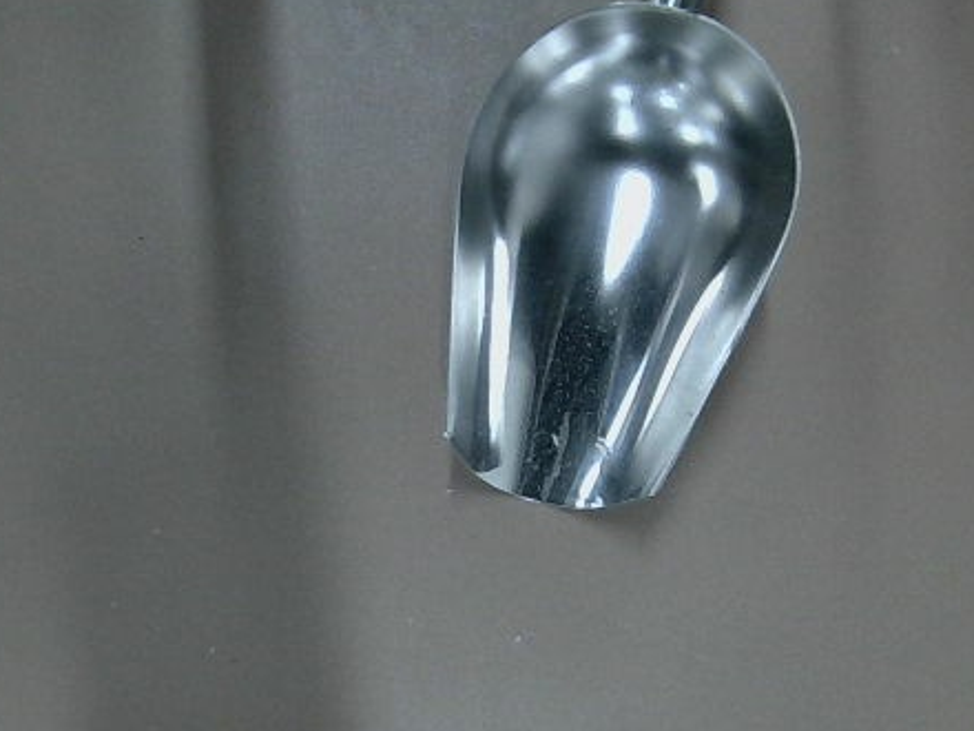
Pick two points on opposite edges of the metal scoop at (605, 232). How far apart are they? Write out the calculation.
Actual span ≈ 9.5 cm
Endpoints: (461, 197), (768, 273)
Span in the image = √((768 - 461)² + (273 - 197)²) = 316 px
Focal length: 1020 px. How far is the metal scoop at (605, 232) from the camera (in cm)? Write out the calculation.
Depth = focal length · actual span / span in the image = 1020 · 9.5 / 316 = 30.7 cm
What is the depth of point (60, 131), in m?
0.337
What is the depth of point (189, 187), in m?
0.336
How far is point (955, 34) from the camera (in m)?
0.328
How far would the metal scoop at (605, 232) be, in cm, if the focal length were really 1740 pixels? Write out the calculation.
Depth = focal length · actual span / span in the image = 1740 · 9.5 / 316 = 52.3 cm
